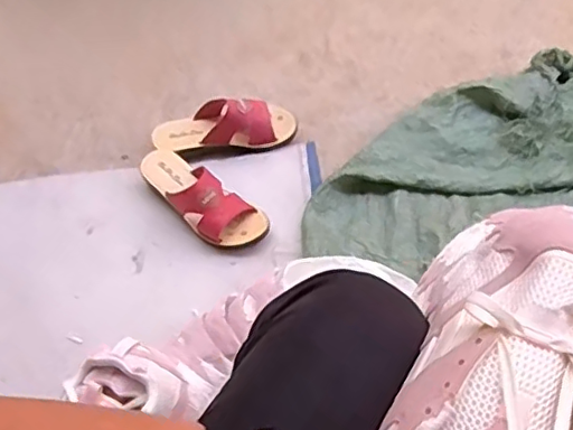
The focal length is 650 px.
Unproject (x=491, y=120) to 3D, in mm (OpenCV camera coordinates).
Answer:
(335, -151, 1067)

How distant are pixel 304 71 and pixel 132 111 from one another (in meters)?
0.308

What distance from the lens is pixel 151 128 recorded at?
111.7 centimetres

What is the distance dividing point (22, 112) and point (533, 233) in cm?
99.1

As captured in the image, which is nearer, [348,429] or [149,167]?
[348,429]

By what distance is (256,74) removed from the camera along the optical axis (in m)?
1.185

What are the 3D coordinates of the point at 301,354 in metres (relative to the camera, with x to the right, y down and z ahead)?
(0.009, 0.084, 0.384)

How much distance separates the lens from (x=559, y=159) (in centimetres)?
101.6

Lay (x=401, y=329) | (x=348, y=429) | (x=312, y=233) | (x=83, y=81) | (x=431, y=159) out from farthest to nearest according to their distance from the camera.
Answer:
(x=83, y=81) > (x=431, y=159) > (x=312, y=233) > (x=401, y=329) > (x=348, y=429)

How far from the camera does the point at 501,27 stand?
3.965ft

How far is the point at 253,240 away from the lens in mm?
969

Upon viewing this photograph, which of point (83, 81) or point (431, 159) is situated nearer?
point (431, 159)

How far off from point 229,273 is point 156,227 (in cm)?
13.7

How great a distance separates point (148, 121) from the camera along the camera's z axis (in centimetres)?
112.2

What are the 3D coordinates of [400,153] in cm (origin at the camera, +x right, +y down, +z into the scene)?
(18.3, -9.5, 105.3)

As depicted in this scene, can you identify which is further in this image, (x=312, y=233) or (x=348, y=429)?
(x=312, y=233)

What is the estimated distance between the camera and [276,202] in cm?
101.0

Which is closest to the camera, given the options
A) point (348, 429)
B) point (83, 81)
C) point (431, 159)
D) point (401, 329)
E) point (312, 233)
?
point (348, 429)

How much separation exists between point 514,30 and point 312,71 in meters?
0.374

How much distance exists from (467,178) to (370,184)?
0.151m

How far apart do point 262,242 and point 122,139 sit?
0.320 meters

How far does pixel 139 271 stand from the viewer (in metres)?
0.966

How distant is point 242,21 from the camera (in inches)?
49.30
